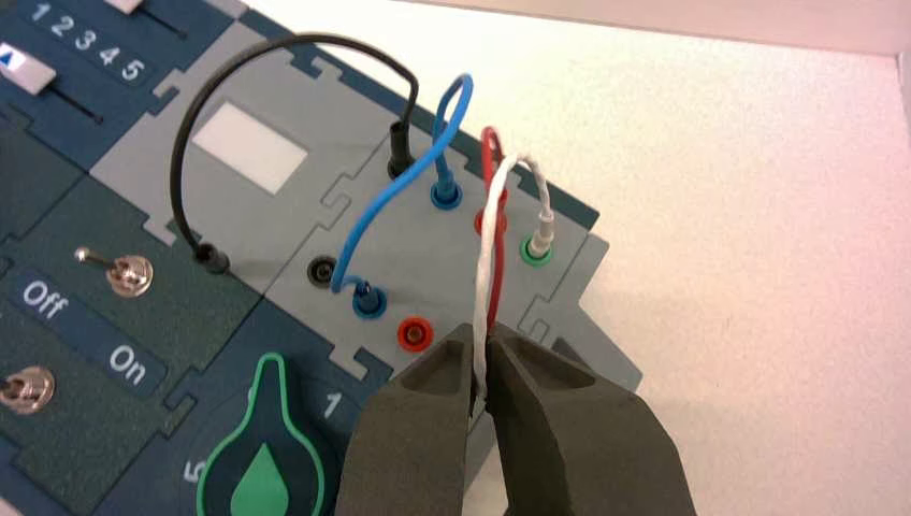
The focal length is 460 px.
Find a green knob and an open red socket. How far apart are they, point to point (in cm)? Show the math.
Green knob: at (263, 473), depth: about 15.0 cm
Open red socket: at (415, 334), depth: about 18.4 cm
Offset in the image plane: about 6.2 cm
Depth offset = 18.4 - 15.0 = 3.4 cm
Distance = sqrt(offset in the image plane^2 + depth offset^2) = sqrt(6.2^2 + 3.4^2) = 7.1 cm
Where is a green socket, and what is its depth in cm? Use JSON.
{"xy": [536, 251], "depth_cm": 18.9}
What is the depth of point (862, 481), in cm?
25.6
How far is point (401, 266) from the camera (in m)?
0.193
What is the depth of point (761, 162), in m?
0.310
